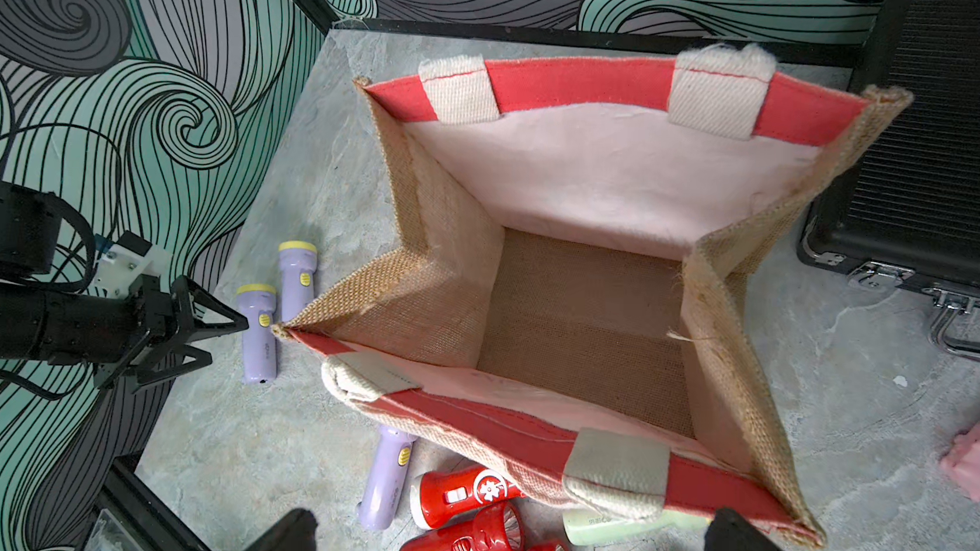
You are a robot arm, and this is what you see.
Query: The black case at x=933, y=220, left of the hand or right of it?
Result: right
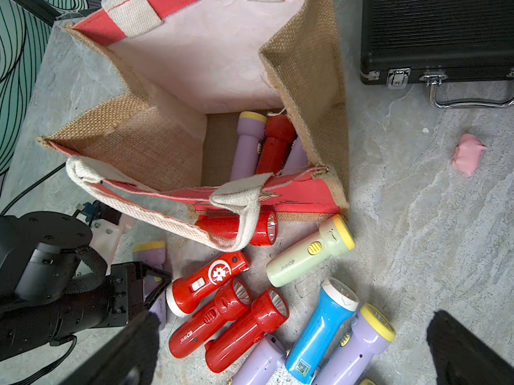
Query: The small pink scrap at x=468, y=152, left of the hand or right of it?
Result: right
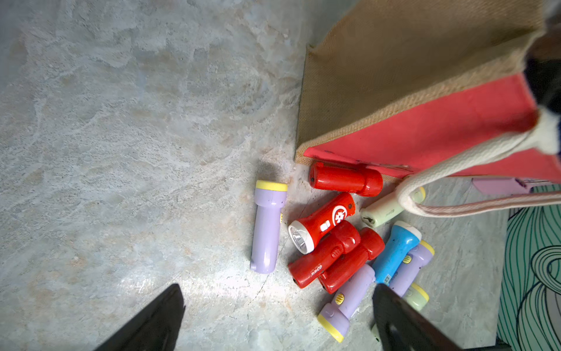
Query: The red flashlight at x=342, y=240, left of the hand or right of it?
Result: right
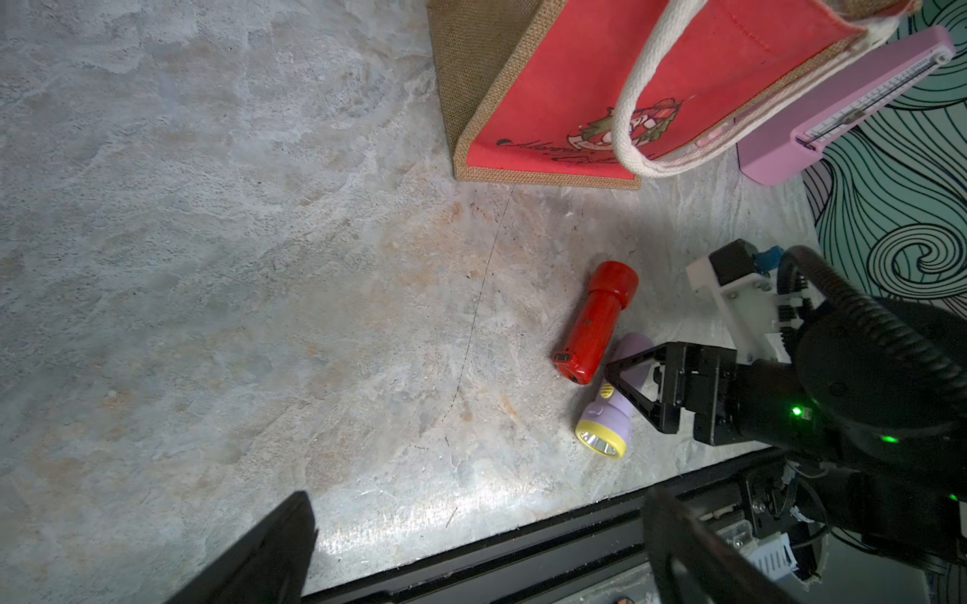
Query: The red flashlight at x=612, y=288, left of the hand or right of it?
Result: right
